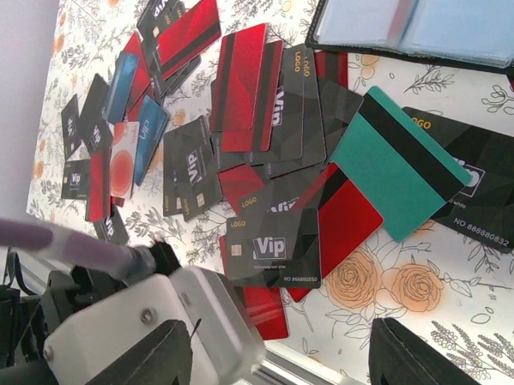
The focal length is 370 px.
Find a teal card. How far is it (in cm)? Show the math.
Location: (397, 165)
Endpoints: (362, 192), (423, 131)
Size in the image = sqrt((423 - 362)^2 + (192 - 131)^2) = 86 px
Physical size ≈ 4.9 cm
Distance from the camera = focal length * physical size / size in the image = 370 * 4.9 / 86 = 21.1 cm
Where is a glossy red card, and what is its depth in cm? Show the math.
Location: (244, 43)
Endpoints: (230, 129), (244, 29)
Size in the image = sqrt((244 - 230)^2 + (129 - 29)^2) = 101 px
Physical size ≈ 8.6 cm
Distance from the camera = focal length * physical size / size in the image = 370 * 8.6 / 101 = 31.5 cm
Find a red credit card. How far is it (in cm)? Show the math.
Location: (332, 196)
Endpoints: (304, 193), (355, 249)
Size in the image = sqrt((355 - 304)^2 + (249 - 193)^2) = 76 px
Physical size ≈ 5.2 cm
Distance from the camera = focal length * physical size / size in the image = 370 * 5.2 / 76 = 25.3 cm
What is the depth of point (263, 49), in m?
0.292
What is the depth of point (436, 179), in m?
0.201
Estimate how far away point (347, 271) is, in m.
0.232
